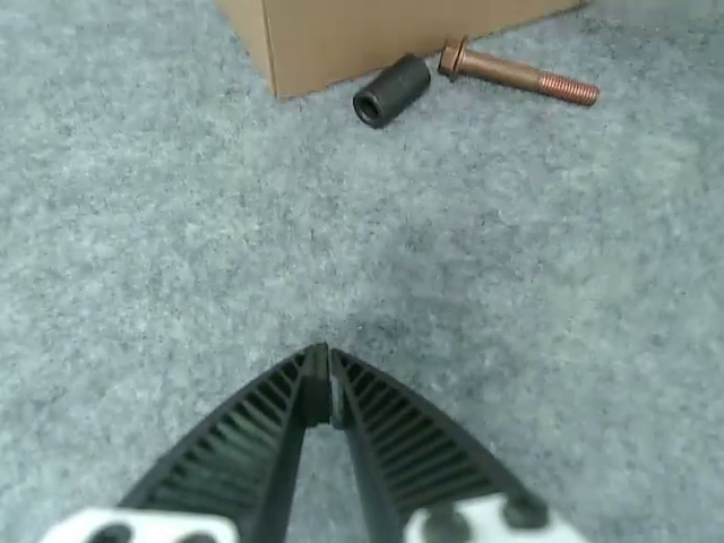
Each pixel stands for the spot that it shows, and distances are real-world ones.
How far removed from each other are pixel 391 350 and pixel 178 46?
0.589 feet

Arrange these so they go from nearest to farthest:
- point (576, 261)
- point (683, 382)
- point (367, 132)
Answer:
point (683, 382) → point (576, 261) → point (367, 132)

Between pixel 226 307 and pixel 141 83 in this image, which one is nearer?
pixel 226 307

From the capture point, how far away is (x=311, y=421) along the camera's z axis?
0.12 meters

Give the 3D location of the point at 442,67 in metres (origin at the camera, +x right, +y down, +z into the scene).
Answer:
(0.039, -0.096, 0.240)

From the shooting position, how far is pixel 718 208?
0.22m

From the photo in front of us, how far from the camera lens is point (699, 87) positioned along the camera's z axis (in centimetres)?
25.2

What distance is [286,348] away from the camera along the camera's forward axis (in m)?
0.18

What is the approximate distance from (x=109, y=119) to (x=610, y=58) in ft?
0.79

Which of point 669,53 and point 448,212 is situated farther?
point 669,53

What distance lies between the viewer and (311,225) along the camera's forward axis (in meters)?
0.20

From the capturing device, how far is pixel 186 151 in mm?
217

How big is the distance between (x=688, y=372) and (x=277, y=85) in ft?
0.65

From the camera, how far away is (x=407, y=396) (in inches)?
4.23

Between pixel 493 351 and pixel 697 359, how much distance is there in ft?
0.25

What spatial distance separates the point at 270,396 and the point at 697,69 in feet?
0.89

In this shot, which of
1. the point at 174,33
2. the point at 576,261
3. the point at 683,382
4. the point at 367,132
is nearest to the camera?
the point at 683,382

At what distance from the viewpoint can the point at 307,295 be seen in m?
0.19

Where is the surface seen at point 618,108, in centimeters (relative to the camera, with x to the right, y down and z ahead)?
(12.2, -7.7, 24.2)

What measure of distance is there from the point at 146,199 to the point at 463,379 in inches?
5.56

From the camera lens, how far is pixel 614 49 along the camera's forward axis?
10.28 inches

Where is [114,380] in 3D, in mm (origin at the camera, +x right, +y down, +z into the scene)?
(-82, 37, 172)
